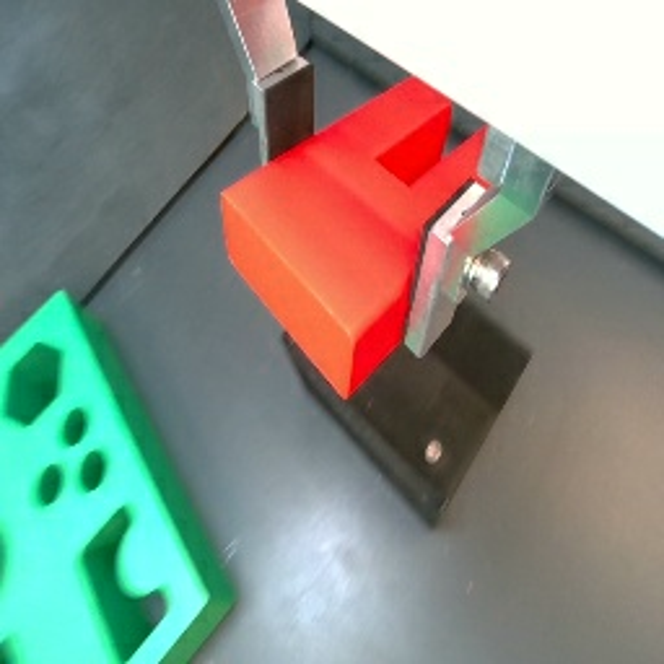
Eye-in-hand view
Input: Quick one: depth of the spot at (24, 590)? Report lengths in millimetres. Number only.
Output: 253
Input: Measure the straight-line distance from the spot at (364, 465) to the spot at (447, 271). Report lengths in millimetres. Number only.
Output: 197
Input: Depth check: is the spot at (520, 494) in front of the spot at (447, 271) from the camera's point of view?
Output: No.
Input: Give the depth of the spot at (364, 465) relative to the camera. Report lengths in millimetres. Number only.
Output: 292
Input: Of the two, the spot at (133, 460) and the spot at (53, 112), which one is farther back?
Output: spot at (53, 112)
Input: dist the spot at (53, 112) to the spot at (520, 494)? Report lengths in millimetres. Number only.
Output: 437
